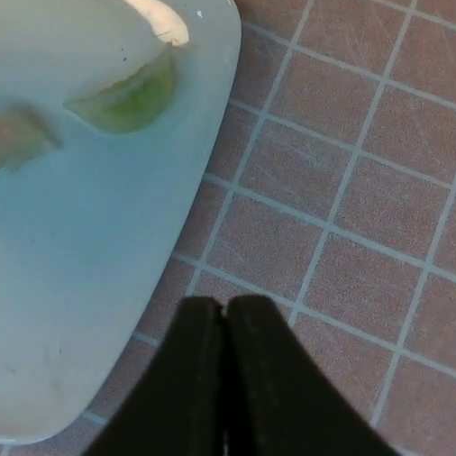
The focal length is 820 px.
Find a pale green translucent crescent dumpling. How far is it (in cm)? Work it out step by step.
Location: (125, 107)
Endpoints: (88, 124), (175, 76)
Size in the image = sqrt((175 - 88)^2 + (124 - 76)^2) = 99 px
Real size ≈ 4.8 cm
Depth = focal length * real size / size in the image = 820 * 4.8 / 99 = 39.8 cm
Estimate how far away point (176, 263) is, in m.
0.38
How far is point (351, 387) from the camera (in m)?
0.36
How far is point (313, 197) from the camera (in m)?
0.39
